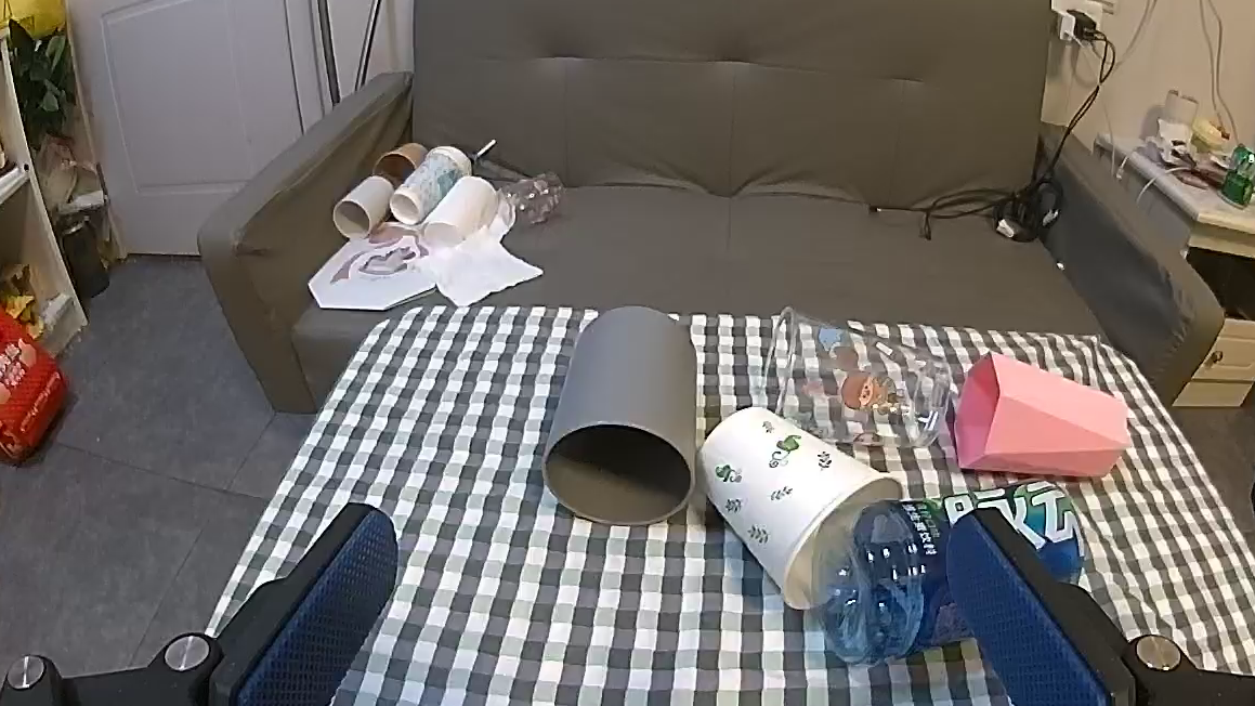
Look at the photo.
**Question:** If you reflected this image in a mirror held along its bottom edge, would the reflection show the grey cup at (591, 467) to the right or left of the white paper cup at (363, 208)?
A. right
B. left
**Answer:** A

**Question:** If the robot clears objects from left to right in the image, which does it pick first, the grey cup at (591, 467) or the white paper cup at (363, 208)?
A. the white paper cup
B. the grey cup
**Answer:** A

